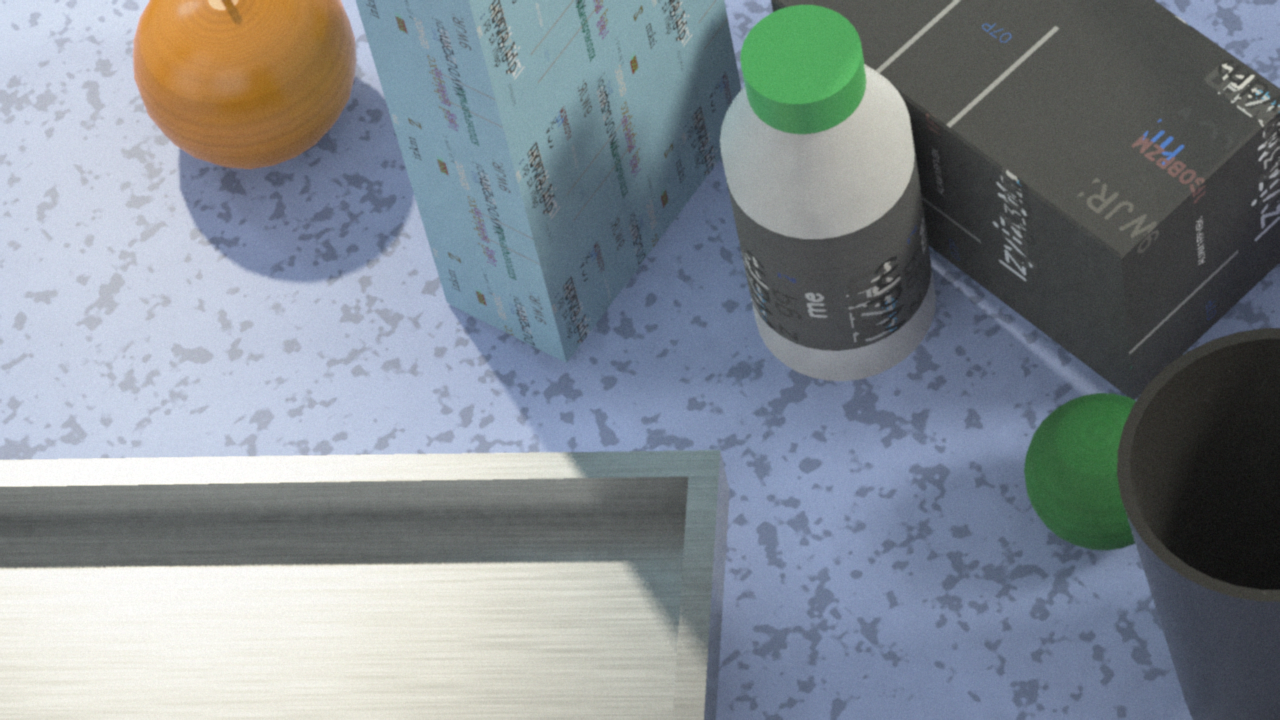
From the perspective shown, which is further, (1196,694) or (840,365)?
(840,365)

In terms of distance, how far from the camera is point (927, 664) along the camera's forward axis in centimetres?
124.6

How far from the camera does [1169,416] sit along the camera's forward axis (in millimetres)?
1168

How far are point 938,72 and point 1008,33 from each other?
0.069 feet

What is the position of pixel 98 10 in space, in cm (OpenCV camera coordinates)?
(-15.3, -9.9, 139.3)

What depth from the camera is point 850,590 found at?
126.1cm

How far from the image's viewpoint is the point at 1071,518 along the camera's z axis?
1233 mm

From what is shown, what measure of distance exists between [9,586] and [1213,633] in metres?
0.330

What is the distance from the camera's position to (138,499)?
1288mm

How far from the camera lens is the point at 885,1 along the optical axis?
1.273 m

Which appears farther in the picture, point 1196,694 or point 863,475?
point 863,475

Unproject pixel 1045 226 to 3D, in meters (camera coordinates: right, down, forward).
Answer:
(0.102, -0.034, 1.244)

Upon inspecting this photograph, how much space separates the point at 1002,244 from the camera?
1273 millimetres

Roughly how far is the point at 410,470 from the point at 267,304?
3.31 inches

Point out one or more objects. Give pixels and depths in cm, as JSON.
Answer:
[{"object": "bottle", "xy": [826, 200], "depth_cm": 122.6}]

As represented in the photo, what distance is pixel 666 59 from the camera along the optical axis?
1.280m

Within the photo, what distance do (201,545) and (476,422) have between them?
0.261ft
